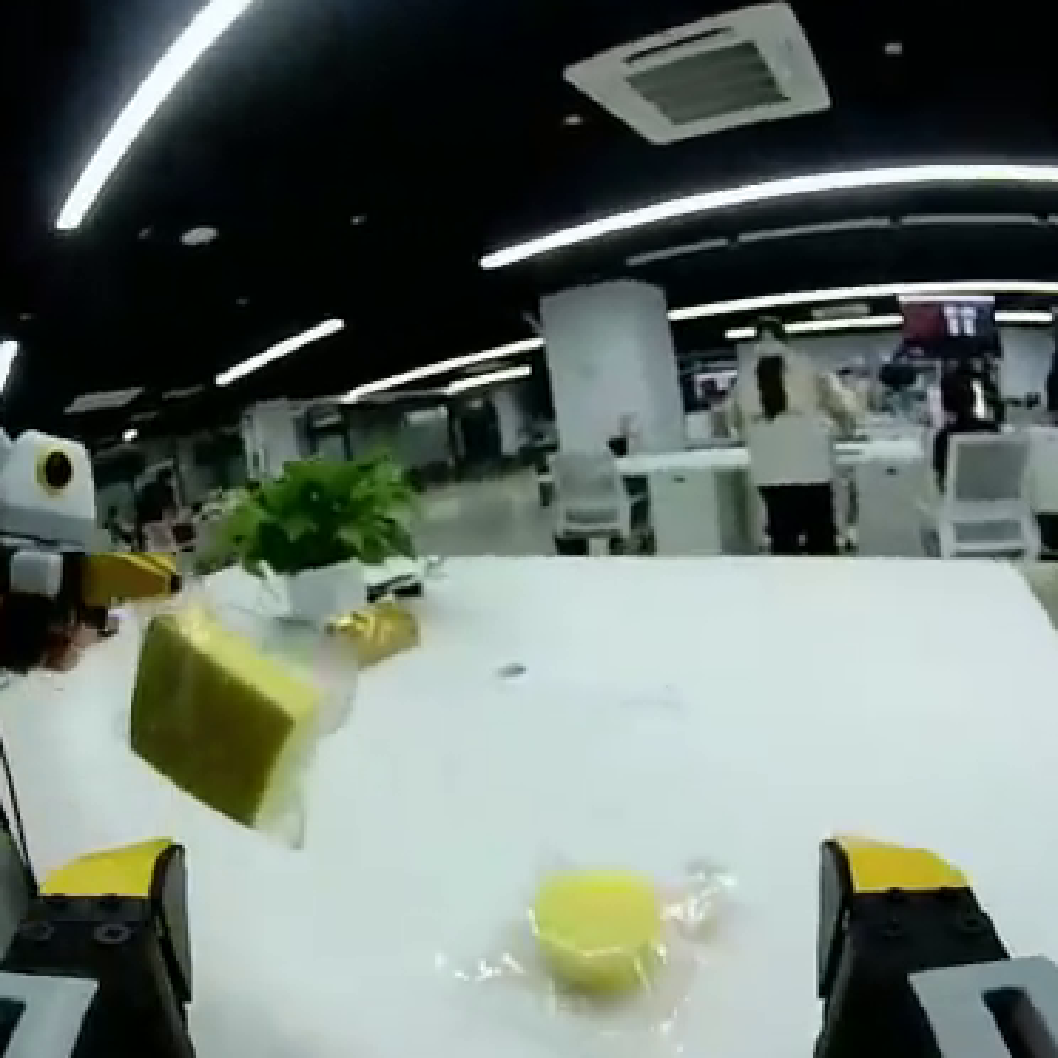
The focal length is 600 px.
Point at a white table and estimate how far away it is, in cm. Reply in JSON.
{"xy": [809, 684], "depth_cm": 57.5}
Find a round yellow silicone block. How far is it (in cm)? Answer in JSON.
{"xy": [595, 925], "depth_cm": 28.7}
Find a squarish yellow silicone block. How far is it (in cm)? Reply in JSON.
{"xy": [214, 712], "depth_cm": 22.7}
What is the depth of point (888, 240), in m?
3.965
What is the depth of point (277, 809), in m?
0.232
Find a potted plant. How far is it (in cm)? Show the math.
Position in the image: (319, 519)
Endpoints: (275, 577), (390, 462)
Span in pixels = √((390 − 275)² + (577 − 462)²) = 163 px
Actual span ≈ 29.0 cm
Depth = focal length × actual span / span in pixels = 600 × 29.0 / 163 = 106.7 cm
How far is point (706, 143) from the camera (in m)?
2.529
